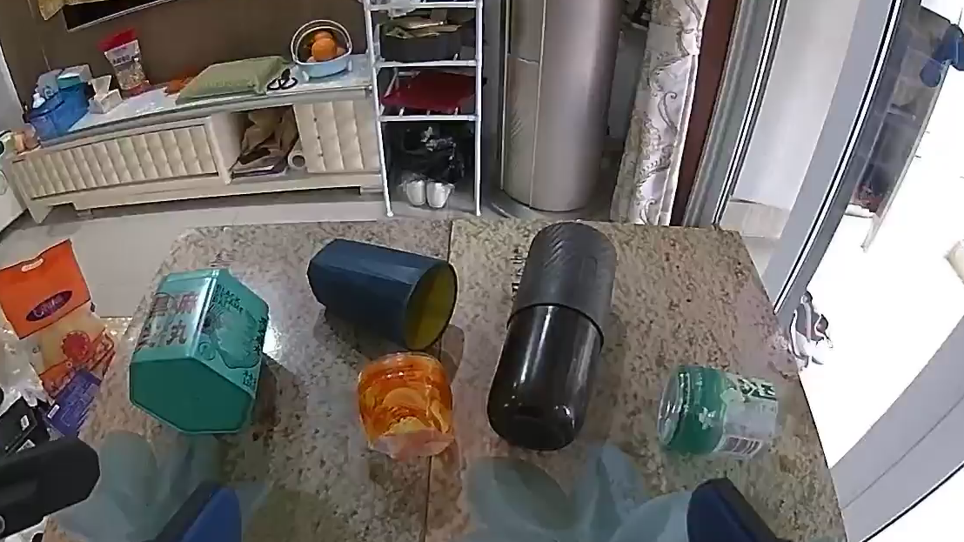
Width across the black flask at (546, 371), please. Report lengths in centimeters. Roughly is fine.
7 cm
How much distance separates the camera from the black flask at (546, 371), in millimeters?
354 mm
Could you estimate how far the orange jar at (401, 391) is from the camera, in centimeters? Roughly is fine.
35 cm
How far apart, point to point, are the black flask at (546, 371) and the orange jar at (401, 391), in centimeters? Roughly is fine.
10 cm
